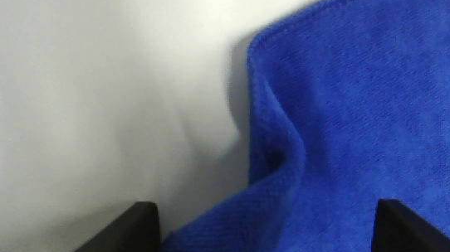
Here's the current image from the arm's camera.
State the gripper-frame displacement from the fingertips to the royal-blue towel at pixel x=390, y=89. right by 0.048 metres / up by 0.030 metres / forward by 0.044 metres
